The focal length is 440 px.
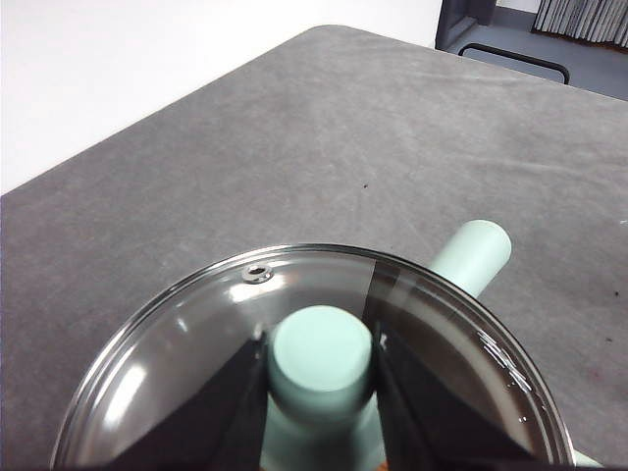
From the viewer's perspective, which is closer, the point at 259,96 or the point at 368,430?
the point at 368,430

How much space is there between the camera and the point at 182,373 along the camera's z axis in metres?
0.158

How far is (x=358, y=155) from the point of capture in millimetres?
509

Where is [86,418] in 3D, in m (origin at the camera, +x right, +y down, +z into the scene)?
(-0.074, 0.058, 0.141)

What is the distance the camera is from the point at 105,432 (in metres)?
0.141

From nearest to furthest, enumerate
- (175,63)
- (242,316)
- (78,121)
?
(242,316), (78,121), (175,63)

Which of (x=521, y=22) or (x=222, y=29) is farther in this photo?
(x=521, y=22)

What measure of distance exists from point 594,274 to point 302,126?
0.349 m

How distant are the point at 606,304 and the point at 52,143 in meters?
0.545

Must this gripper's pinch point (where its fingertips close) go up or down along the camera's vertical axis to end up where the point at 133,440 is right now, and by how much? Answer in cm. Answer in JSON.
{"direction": "down", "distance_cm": 3.6}

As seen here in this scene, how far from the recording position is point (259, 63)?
0.665 meters

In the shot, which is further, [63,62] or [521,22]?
[521,22]

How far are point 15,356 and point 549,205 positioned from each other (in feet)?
1.595

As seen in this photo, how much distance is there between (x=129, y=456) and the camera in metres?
0.070

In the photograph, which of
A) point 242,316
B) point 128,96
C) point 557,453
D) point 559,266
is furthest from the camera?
point 128,96

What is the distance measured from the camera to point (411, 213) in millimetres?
441

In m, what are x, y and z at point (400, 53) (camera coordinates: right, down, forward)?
(0.125, -0.289, 0.708)

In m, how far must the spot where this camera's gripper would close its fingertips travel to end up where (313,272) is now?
0.059

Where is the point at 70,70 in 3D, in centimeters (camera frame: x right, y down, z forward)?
(-25.2, -16.7, 44.9)

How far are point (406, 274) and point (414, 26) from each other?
1.149 m

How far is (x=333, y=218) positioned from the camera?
1.420 feet

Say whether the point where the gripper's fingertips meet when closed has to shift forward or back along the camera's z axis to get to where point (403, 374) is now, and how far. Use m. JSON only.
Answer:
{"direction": "back", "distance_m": 0.031}

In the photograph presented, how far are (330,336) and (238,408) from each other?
33mm

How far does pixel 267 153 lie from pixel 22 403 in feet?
1.063

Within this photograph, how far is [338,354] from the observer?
0.343ft

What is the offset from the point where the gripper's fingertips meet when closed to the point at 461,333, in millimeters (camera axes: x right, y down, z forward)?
(48, 5, 35)

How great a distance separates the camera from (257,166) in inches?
19.21
